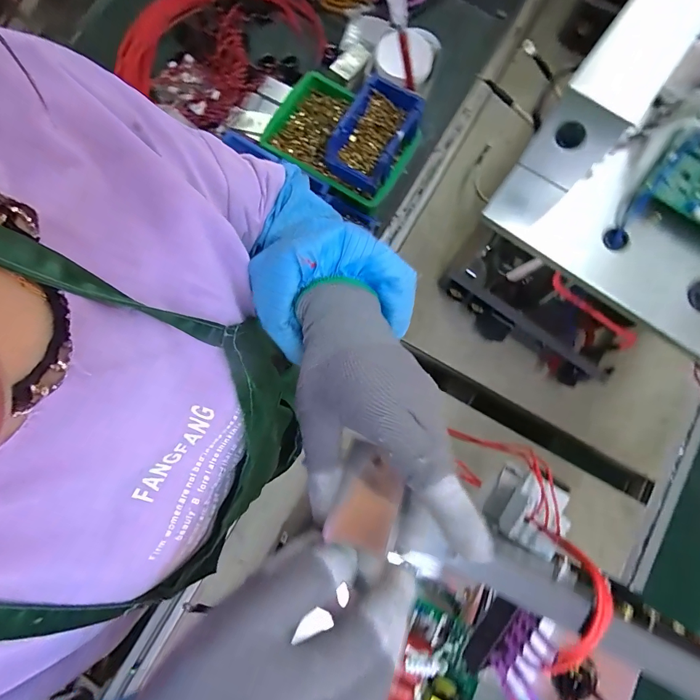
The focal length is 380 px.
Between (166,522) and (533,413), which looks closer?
(166,522)

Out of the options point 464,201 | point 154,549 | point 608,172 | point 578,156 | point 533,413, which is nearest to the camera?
point 154,549

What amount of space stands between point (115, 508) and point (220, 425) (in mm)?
73

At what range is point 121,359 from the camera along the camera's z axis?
7.99 inches

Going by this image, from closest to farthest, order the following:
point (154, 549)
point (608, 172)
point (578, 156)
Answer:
1. point (154, 549)
2. point (578, 156)
3. point (608, 172)

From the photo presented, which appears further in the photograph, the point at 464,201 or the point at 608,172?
the point at 464,201

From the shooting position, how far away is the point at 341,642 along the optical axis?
14.9cm

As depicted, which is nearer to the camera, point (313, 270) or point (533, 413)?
point (313, 270)

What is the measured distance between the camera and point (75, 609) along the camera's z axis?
0.204 m

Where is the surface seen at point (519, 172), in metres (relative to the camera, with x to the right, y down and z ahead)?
(0.211, -0.221, 0.472)

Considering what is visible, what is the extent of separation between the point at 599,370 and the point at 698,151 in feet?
1.035

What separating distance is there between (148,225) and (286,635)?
0.696ft

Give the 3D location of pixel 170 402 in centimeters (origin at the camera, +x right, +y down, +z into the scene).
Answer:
(-10.8, 3.2, 22.8)

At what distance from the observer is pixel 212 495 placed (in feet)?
0.883

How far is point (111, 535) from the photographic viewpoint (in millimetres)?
210

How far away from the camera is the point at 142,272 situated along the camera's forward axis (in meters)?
0.214

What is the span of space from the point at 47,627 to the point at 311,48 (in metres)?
0.978

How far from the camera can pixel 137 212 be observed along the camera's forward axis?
0.207 metres

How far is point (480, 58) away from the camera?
90.7cm

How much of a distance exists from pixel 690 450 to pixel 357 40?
987 millimetres

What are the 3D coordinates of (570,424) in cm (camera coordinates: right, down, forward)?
(39.0, 13.3, 67.2)

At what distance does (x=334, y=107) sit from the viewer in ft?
2.334

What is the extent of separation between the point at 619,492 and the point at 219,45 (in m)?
1.094
